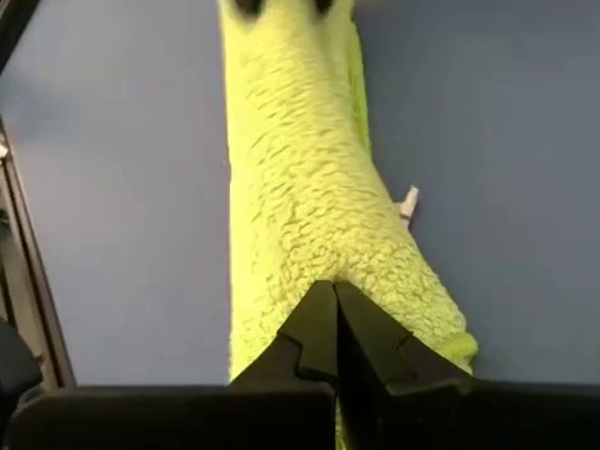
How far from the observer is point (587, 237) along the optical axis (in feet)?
0.396

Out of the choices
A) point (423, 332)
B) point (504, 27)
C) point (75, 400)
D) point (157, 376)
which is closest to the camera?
point (75, 400)

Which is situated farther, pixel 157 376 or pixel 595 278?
pixel 157 376

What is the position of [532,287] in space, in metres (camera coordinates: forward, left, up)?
(0.125, -0.069, -0.019)

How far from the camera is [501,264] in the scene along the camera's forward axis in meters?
0.132

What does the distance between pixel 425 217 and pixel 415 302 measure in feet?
0.157

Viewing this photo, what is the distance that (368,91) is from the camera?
182 mm

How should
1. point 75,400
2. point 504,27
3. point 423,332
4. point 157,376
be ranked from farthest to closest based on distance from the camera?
point 157,376 > point 504,27 > point 423,332 > point 75,400

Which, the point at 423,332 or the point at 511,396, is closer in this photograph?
the point at 511,396

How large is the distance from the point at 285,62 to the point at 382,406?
0.116 m

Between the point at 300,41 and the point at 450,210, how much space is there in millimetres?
78

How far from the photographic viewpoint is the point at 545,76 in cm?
14.0

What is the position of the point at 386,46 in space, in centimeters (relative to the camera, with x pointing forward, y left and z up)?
(18.4, -3.8, 7.8)

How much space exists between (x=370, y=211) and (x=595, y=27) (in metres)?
0.095

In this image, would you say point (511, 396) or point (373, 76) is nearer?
point (511, 396)

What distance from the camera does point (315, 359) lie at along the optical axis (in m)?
0.065

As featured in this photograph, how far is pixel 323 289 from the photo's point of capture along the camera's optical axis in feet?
0.320

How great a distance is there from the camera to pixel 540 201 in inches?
5.16

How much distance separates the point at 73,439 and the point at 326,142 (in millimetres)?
109

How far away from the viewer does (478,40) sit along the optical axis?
6.23 inches

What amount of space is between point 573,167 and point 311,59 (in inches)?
3.52

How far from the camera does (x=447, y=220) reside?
5.73 inches

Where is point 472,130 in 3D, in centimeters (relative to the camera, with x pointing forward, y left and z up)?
(14.9, -6.1, 3.3)
